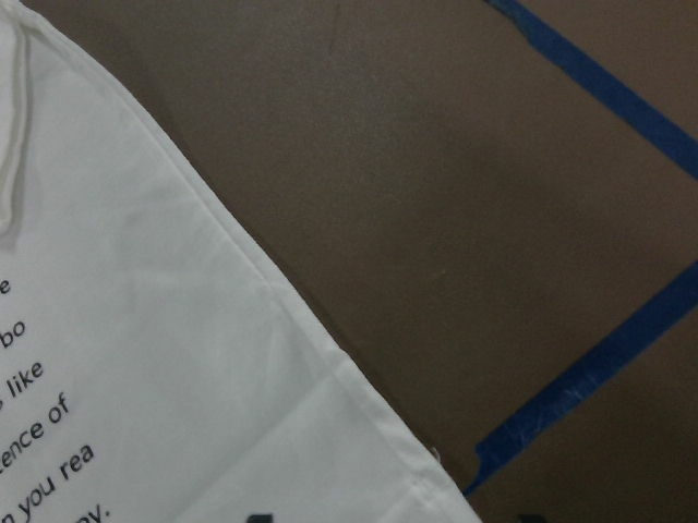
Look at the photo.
The depth of the point at x=496, y=496 is 0.161 meters.
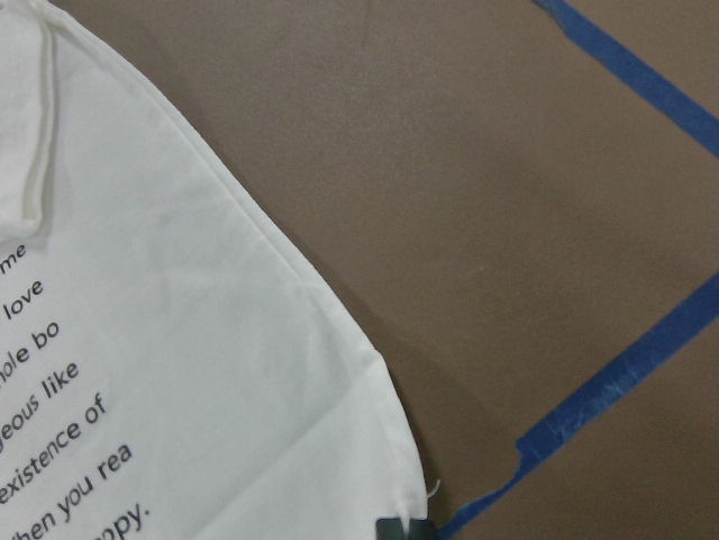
The depth of the point at x=329, y=258 is 0.203 meters.
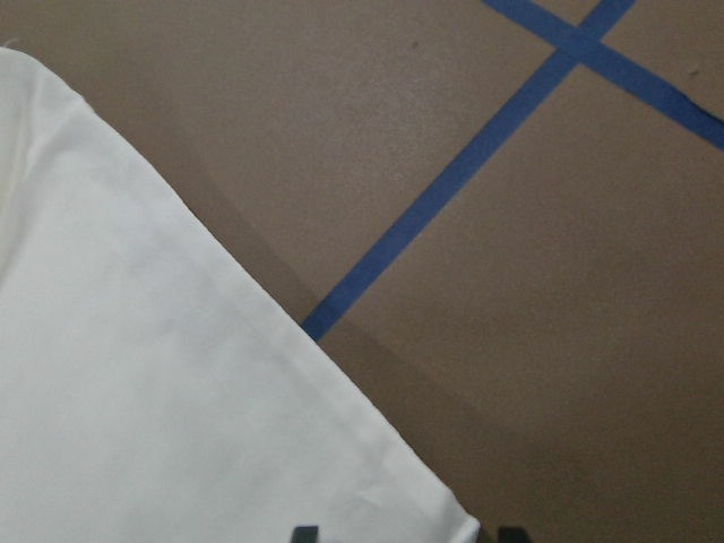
The depth of the point at x=578, y=23 is 0.190 meters.
